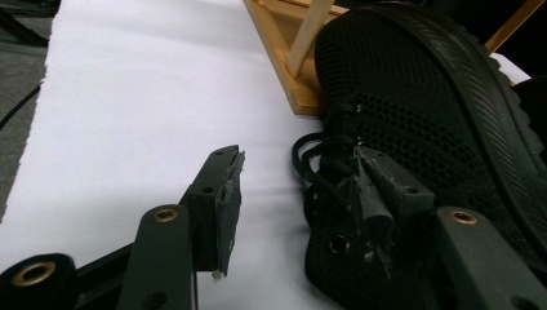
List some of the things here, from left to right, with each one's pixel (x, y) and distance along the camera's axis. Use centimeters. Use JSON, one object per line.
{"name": "wooden rack", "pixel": [288, 30], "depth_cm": 30.5}
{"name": "black shoe", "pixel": [404, 82], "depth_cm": 15.4}

